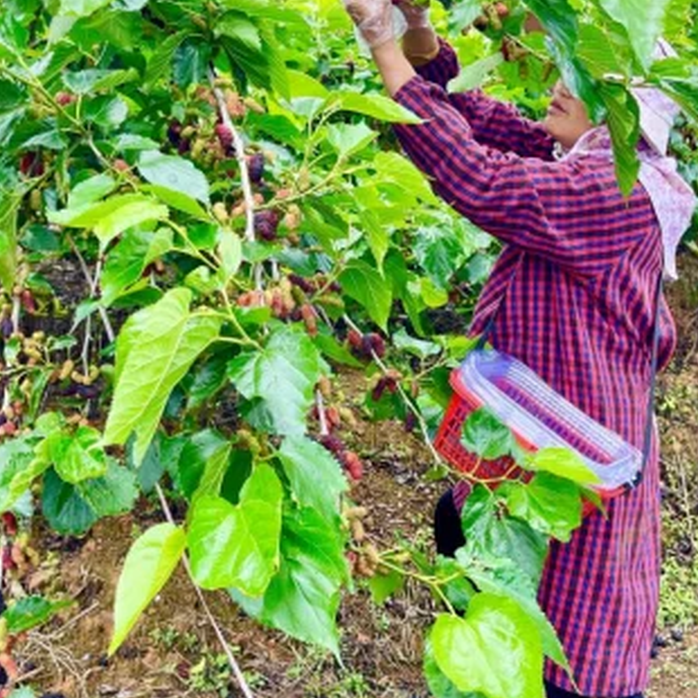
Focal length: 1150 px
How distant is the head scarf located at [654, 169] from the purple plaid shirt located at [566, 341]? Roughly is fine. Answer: 0.4 metres
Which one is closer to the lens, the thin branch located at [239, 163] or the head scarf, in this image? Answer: The thin branch
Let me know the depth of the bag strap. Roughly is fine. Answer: 2.5 metres
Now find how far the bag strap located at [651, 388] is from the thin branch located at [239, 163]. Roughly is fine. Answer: 1.3 metres
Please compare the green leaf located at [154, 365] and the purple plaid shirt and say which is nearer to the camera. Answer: The green leaf
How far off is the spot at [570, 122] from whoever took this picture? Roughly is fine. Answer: 2.5 metres
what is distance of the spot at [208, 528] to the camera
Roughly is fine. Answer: 1.4 metres
